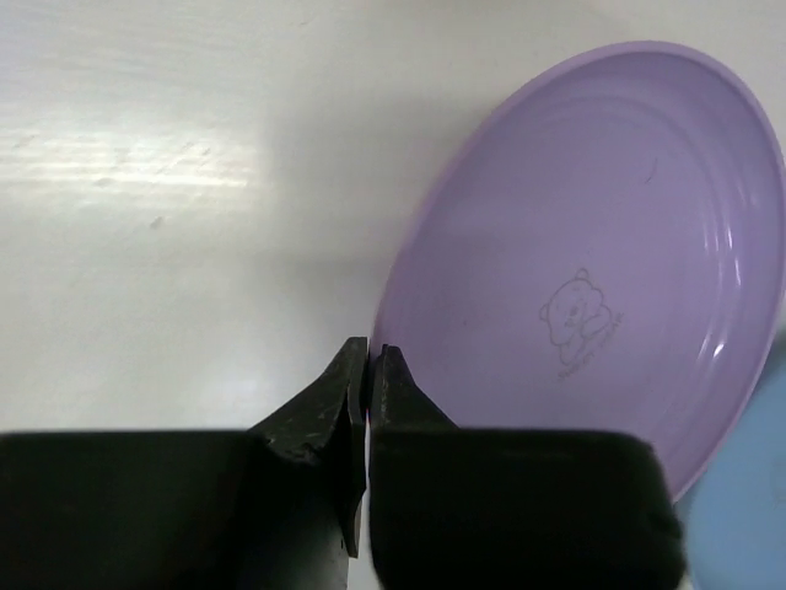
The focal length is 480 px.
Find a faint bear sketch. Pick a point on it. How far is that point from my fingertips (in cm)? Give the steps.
Where the fingertips would meet: at (373, 353), depth ≈ 14.9 cm
Faint bear sketch: at (577, 316), depth ≈ 19.6 cm
Forward = object depth - fingertip depth = 19.6 - 14.9 = 4.7 cm
Right of the fingertips ≈ 8.1 cm
Down from the fingertips ≈ -1.0 cm
Distance = √(forward² + right² + down²) = √(4.7² + 8.1² + (-1.0)²) = 9.4 cm
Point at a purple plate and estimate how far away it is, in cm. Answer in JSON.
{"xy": [585, 279], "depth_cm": 19.2}
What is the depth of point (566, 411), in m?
0.206
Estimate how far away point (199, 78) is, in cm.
17.5
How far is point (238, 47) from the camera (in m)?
0.175
